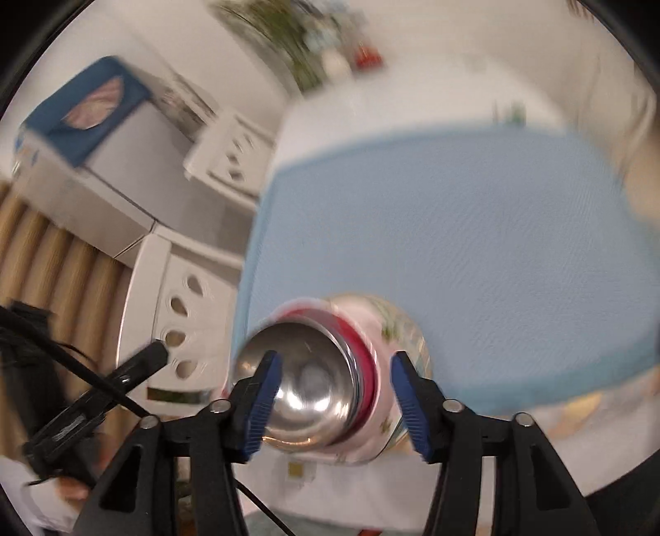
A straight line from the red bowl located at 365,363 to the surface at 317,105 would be 801 millimeters long.
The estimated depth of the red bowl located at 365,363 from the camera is 183 millimeters.
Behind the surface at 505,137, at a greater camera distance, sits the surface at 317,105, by 311 millimeters.
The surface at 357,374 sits 174 millimeters from the camera.
